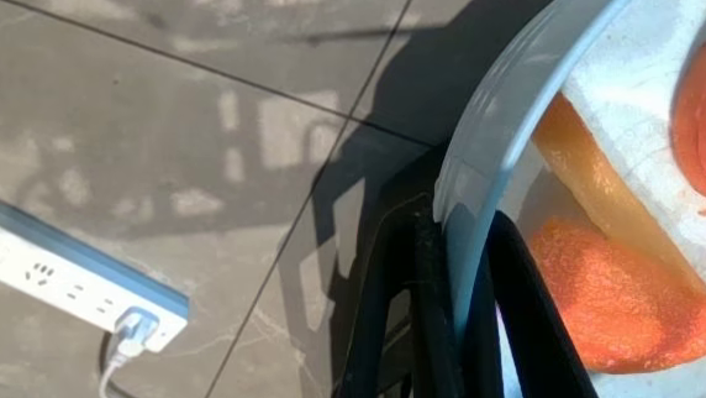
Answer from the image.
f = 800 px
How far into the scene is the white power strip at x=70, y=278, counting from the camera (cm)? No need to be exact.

69 centimeters

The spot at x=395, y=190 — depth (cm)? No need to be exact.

65 centimeters

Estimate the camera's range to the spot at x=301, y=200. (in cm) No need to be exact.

72 centimeters

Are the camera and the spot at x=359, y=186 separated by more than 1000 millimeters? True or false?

False

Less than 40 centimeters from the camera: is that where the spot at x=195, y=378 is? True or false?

False

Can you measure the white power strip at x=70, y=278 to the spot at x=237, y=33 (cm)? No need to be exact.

26 centimeters

